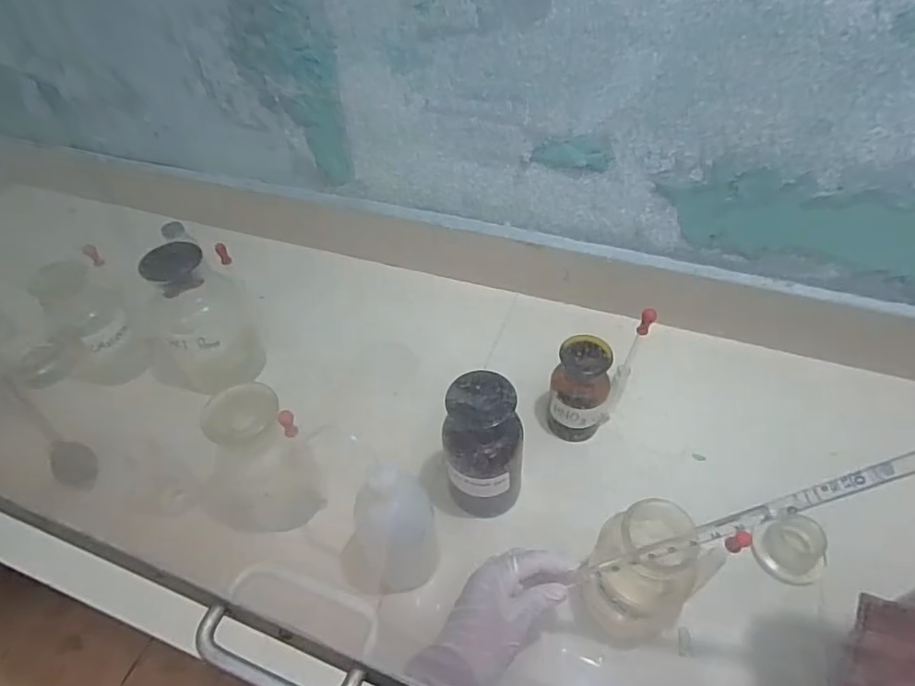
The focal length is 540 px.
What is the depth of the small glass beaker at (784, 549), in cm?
55.7
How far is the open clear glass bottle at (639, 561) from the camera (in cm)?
48.3
